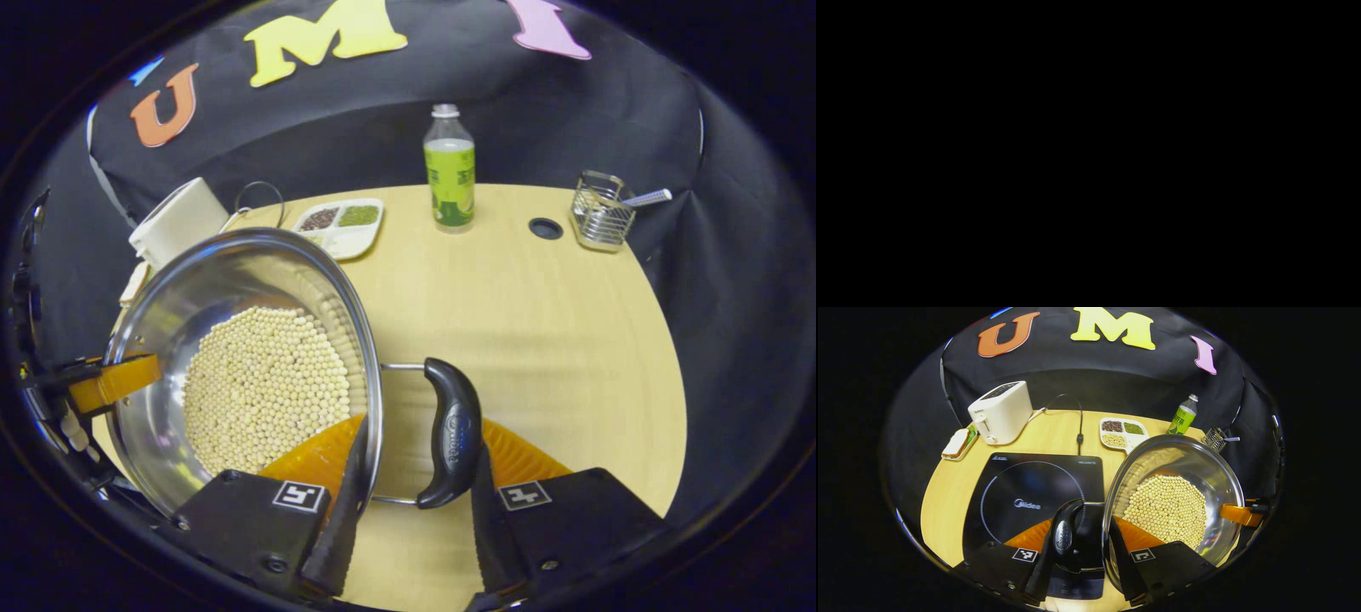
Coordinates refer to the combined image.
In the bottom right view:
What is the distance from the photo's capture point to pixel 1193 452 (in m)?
0.185

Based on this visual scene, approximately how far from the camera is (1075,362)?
14.98 inches

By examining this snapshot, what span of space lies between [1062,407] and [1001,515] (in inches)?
19.46

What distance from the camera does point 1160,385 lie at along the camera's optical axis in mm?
444

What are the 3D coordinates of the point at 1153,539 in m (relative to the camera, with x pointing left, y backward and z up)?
(-0.052, -0.083, -0.071)

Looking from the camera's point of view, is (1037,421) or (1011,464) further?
(1037,421)

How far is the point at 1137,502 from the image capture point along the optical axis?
0.189m

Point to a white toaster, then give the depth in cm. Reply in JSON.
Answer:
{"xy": [1002, 411], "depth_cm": 27.3}

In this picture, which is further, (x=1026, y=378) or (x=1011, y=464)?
(x=1026, y=378)

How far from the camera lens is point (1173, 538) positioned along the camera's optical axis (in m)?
0.147

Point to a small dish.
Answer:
[957,443]

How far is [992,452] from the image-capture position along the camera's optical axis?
1.091 ft

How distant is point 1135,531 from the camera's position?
0.099m

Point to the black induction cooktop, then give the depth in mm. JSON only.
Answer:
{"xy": [1029, 484], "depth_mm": 228}

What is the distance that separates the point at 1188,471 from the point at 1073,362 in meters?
0.538

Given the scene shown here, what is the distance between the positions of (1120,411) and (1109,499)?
1.826 ft

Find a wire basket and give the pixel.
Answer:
(1214, 438)

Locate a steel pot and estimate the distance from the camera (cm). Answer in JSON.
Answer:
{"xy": [1199, 464], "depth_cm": 19.4}

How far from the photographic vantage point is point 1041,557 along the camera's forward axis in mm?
64

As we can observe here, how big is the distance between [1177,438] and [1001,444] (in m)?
0.430

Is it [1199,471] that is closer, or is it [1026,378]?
[1199,471]

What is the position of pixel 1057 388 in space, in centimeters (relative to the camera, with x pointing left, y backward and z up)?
(12.4, -47.1, 34.7)

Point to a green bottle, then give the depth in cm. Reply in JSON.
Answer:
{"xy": [1183, 417], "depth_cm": 32.0}
